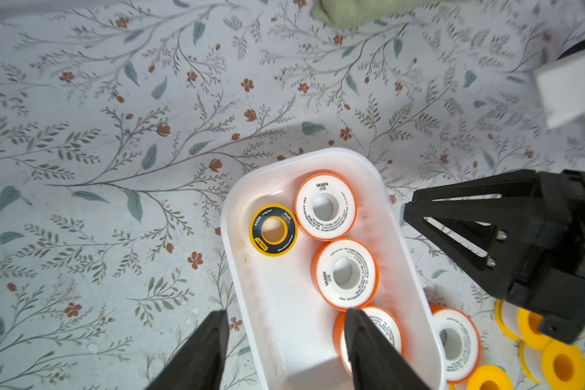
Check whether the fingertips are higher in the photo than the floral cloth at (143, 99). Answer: no
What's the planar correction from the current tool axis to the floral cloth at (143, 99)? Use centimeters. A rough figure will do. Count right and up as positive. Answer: (-18, 6)
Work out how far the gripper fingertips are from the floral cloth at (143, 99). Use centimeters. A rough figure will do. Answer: 29
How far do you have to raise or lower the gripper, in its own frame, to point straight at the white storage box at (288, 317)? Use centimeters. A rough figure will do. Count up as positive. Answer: -14
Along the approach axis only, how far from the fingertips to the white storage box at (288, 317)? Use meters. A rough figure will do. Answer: 0.10
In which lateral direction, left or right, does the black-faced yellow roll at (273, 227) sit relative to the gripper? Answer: left
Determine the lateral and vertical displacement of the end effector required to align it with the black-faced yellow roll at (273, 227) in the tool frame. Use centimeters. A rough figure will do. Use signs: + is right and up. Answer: (-2, -6)
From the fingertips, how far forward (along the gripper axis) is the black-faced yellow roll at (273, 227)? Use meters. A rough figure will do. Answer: 0.15
